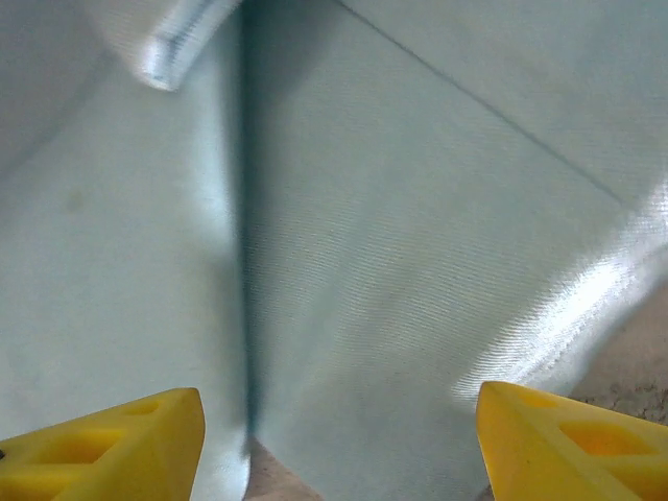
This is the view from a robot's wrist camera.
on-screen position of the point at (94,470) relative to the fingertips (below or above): below
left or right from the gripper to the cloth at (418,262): right
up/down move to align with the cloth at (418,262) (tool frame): up 4 mm
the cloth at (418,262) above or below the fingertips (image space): above
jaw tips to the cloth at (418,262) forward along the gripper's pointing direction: 65 mm
